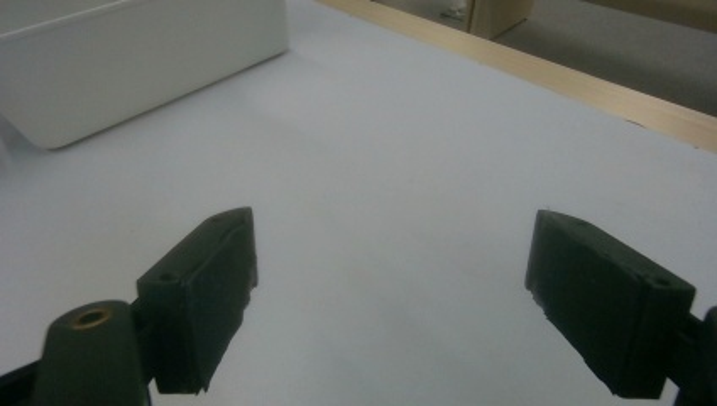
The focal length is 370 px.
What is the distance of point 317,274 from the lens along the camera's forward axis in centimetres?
22.6

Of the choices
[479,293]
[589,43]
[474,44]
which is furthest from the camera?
[589,43]

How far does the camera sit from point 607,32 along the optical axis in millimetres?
1896

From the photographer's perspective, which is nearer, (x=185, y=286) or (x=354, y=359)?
(x=185, y=286)

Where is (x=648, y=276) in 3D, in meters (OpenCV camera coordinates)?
(0.052, 0.013, 0.065)

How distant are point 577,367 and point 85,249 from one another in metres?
0.304

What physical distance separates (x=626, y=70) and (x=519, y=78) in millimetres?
1719

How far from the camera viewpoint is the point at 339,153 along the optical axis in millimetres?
300

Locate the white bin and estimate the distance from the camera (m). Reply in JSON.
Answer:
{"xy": [144, 60], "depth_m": 0.316}

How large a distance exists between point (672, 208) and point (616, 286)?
0.801 ft

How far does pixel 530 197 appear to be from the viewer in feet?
0.859

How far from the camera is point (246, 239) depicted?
90mm

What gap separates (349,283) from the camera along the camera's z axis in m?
0.221

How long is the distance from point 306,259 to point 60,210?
7.54 inches

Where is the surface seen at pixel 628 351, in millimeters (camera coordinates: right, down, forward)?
(49, 27, 67)

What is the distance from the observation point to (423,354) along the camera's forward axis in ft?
0.632

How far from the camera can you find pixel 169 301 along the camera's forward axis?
6.4 cm

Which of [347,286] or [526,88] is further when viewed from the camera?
[526,88]
